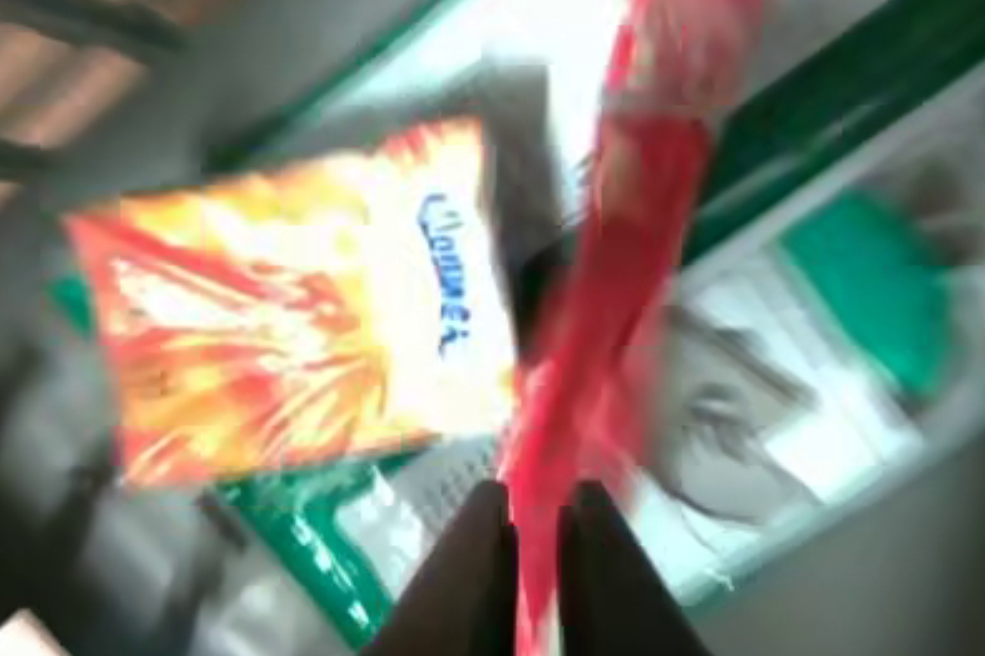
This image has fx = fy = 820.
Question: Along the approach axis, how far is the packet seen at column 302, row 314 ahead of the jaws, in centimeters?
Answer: ~4.6 cm

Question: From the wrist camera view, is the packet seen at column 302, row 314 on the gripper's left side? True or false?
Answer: True

